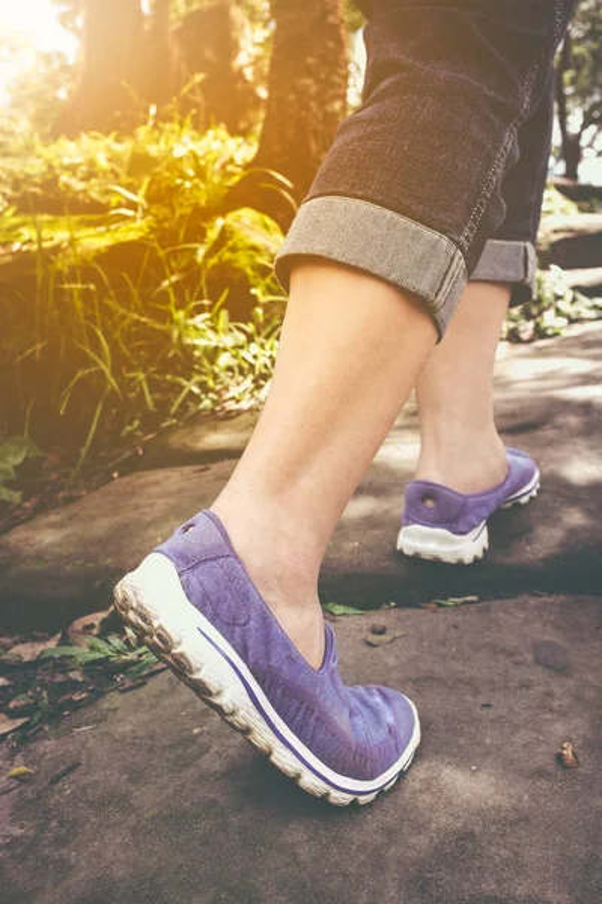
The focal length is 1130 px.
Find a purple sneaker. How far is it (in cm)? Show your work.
Position in the image: (265, 671)
Endpoints: (145, 559), (389, 785)
Span in the image = √((389 - 145)² + (785 - 559)²) = 333 px
Actual span ≈ 23.8 cm
Depth = focal length × actual span / span in the image = 1130 × 23.8 / 333 = 80.8 cm
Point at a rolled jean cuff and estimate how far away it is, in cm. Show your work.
Position in the image: (378, 250)
Endpoints: (294, 220), (467, 280)
Span in the image = √((467 - 294)² + (280 - 220)²) = 183 px
Actual span ≈ 12.9 cm
Depth = focal length × actual span / span in the image = 1130 × 12.9 / 183 = 79.7 cm
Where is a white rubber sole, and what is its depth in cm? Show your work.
Position in the image: (232, 683)
Endpoints: (121, 580), (370, 800)
Span in the image = √((370 - 121)² + (800 - 580)²) = 332 px
Actual span ≈ 23.4 cm
Depth = focal length × actual span / span in the image = 1130 × 23.4 / 332 = 79.6 cm
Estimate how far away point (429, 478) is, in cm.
120.3
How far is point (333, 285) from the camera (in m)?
0.804
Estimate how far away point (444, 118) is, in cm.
79.7
